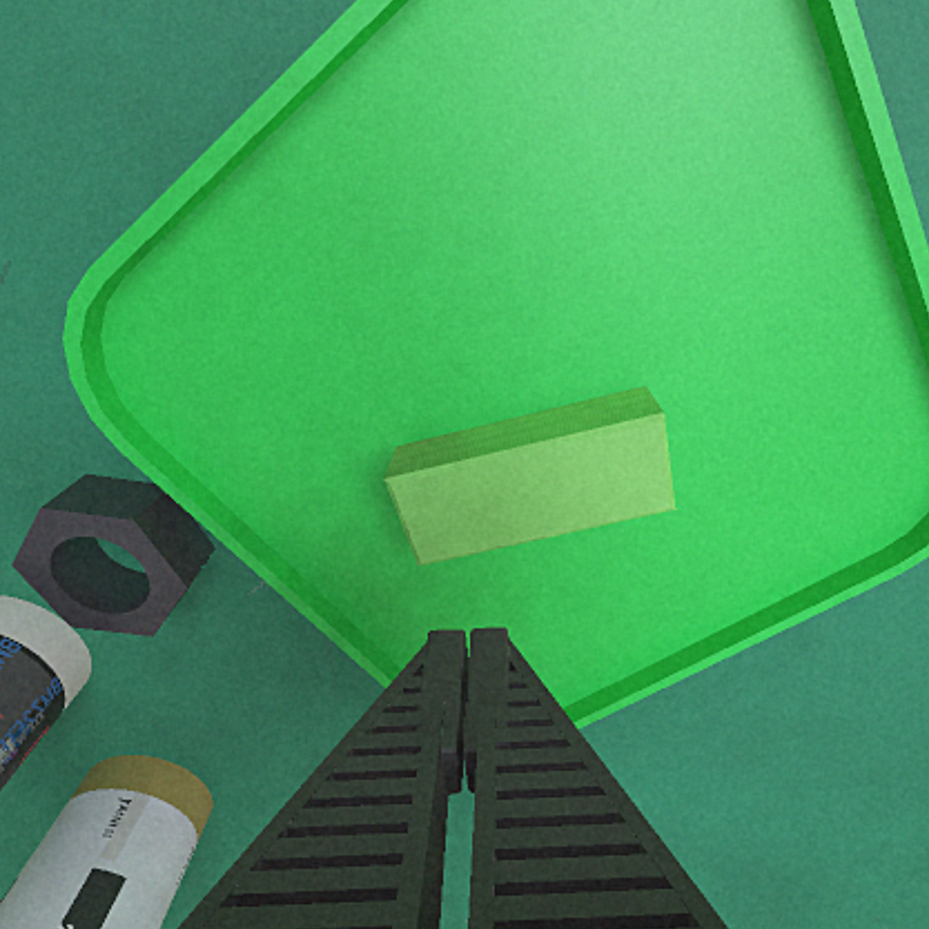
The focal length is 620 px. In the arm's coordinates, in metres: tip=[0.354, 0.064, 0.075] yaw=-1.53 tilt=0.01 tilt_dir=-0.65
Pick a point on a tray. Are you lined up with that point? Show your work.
Tray: pixel (549, 261)
Going straight down, the gripper lands at: (476, 527)
Gap right in the image ≈ 0.021 m
Gap up in the image ≈ 0.057 m
Image right, in the arm's axes = (cos(yaw), sin(yaw)) = (cos(-1.53), sin(-1.53)) = (0.041, -0.999)
Image up, in the arm's axes = (-sin(yaw), cos(yaw)) = (0.999, 0.041)
Move = gap right * image right + gap up * image up = 0.021 * (0.041, -0.999) + 0.057 * (0.999, 0.041) = (0.058, -0.019) m
Target = tip + move = (0.354, 0.064) + (0.058, -0.019) = (0.412, 0.045) m
Distance to move = sqrt(0.058^2 + (-0.019)^2) = 0.061 m
Lined up (within 0.02 m)? 0.061 >= 0.02, so no
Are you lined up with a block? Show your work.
Block: pixel (533, 477)
Going straight down, the gripper lands at: (476, 527)
Gap right in the image ≈ 0.015 m
Gap up in the image ≈ 0.013 m
Image right, in the arm's axes = (cos(yaw), sin(yaw)) = (cos(-1.53), sin(-1.53)) = (0.041, -0.999)
Image up, in the arm's axes = (-sin(yaw), cos(yaw)) = (0.999, 0.041)
Move = gap right * image right + gap up * image up = 0.015 * (0.041, -0.999) + 0.013 * (0.999, 0.041) = (0.014, -0.014) m
Target = tip + move = (0.354, 0.064) + (0.014, -0.014) = (0.368, 0.050) m
Distance to move = sqrt(0.014^2 + (-0.014)^2) = 0.01980 m
Lined up (within 0.02 m)? 0.01980 < 0.02, so yes
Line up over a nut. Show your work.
Nut: pixel (101, 578)
Going straight down, the gripper lands at: (476, 527)
Gap right in the image ≈ -0.111 m
Gap up in the image ≈ -0.019 m
Image right, in the arm's axes = (cos(yaw), sin(yaw)) = (cos(-1.53), sin(-1.53)) = (0.041, -0.999)
Image up, in the arm's axes = (-sin(yaw), cos(yaw)) = (0.999, 0.041)
Move = gap right * image right + gap up * image up = -0.111 * (0.041, -0.999) + (-0.019) * (0.999, 0.041) = (-0.024, 0.110) m
Target = tip + move = (0.354, 0.064) + (-0.024, 0.110) = (0.330, 0.174) m
Distance to move = sqrt((-0.024)^2 + 0.110^2) = 0.113 m
Lined up before moving (within 0.02 m)? 0.113 >= 0.02, so no
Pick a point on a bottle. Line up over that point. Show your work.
Bottle: pixel (94, 881)
Going straight down, the gripper lands at: (476, 527)
Gap right in the image ≈ -0.128 m
Gap up in the image ≈ -0.108 m
Image right, in the arm's axes = (cos(yaw), sin(yaw)) = (cos(-1.53), sin(-1.53)) = (0.041, -0.999)
Image up, in the arm's axes = (-sin(yaw), cos(yaw)) = (0.999, 0.041)
Move = gap right * image right + gap up * image up = -0.128 * (0.041, -0.999) + (-0.108) * (0.999, 0.041) = (-0.113, 0.123) m
Target = tip + move = (0.354, 0.064) + (-0.113, 0.123) = (0.241, 0.187) m
Distance to move = sqrt((-0.113)^2 + 0.123^2) = 0.167 m
Lined up before moving (within 0.02 m)? 0.167 >= 0.02, so no
